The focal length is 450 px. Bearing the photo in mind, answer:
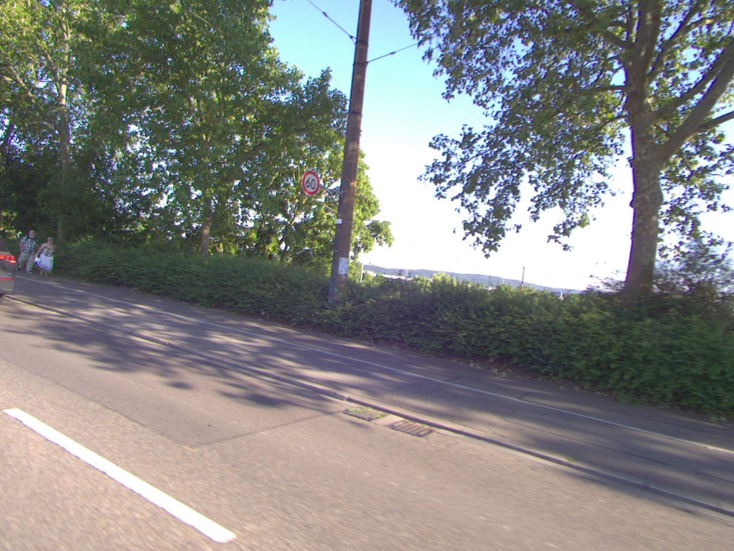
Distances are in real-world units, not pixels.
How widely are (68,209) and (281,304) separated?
13706mm

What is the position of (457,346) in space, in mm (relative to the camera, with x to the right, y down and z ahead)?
(1958, 1472, 9629)

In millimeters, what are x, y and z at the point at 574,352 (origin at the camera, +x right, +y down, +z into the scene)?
(3944, 1397, 8312)

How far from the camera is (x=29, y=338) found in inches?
298

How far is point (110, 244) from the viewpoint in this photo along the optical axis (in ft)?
67.9

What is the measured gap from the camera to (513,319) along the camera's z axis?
922cm

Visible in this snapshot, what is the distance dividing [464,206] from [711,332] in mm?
6240

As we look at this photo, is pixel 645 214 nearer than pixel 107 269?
Yes

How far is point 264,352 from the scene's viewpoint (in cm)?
844

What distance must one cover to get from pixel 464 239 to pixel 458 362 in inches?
123

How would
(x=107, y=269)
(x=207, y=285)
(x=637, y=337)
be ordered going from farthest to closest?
(x=107, y=269)
(x=207, y=285)
(x=637, y=337)

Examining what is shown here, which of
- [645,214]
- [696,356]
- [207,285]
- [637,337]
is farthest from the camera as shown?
[207,285]

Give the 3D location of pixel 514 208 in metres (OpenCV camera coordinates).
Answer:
(3.82, -1.66, 11.53)

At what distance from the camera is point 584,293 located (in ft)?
33.4

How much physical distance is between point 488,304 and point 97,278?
15.0 meters

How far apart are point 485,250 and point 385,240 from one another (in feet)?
48.0

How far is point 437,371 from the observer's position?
8455mm

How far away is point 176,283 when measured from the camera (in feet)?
50.0

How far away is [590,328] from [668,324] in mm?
1437

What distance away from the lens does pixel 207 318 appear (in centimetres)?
1200

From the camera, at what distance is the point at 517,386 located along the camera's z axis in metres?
7.97

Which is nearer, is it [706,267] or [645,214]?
[706,267]

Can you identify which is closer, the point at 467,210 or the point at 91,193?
the point at 467,210
